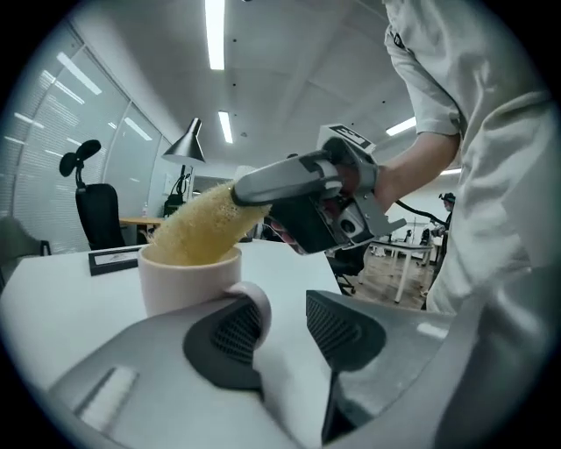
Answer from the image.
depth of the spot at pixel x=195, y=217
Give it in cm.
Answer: ~8.9 centimeters
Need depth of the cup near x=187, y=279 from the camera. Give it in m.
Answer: ~0.068 meters
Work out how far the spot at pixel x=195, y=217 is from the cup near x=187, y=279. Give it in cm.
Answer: ~4.5 centimeters
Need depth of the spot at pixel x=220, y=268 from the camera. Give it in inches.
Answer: ~3.2 inches
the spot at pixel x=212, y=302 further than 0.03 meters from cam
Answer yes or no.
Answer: Yes
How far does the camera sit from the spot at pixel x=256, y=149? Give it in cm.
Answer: ~392.5 centimeters
